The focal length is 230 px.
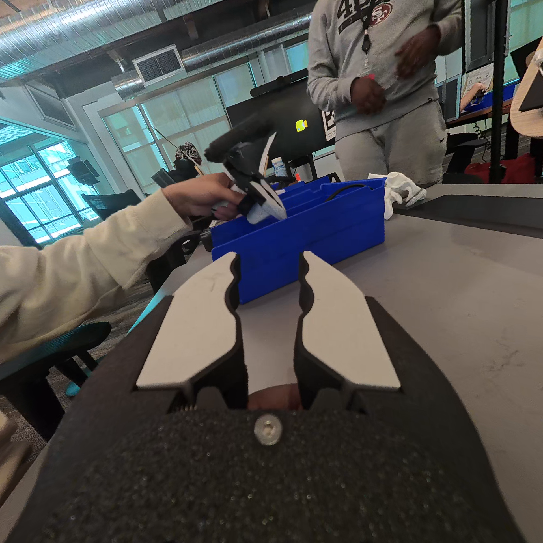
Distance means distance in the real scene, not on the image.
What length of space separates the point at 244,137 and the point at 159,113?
5.479m

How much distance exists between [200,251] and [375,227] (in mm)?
680

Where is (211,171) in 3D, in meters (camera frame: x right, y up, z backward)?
(-1.262, 2.125, -4.828)

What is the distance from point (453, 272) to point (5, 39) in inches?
162.53

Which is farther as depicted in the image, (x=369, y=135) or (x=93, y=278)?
(x=369, y=135)

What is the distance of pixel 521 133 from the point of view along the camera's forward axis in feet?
0.754

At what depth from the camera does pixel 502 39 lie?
2.173 feet

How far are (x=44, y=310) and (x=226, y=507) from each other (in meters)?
0.518

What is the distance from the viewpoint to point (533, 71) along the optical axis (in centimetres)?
22.2

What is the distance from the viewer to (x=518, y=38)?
4496 millimetres

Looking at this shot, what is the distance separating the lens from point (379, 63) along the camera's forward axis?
2.415 feet

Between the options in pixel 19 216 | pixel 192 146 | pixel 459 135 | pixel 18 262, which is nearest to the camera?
pixel 18 262

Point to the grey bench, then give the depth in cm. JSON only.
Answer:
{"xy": [441, 294], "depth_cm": 23.6}

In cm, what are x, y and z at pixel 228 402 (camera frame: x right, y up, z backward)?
(-3.8, -11.4, -19.8)

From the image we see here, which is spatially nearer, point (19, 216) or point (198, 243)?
point (198, 243)

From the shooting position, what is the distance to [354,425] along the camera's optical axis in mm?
50

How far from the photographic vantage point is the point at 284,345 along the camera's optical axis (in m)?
0.246

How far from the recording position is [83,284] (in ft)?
1.323
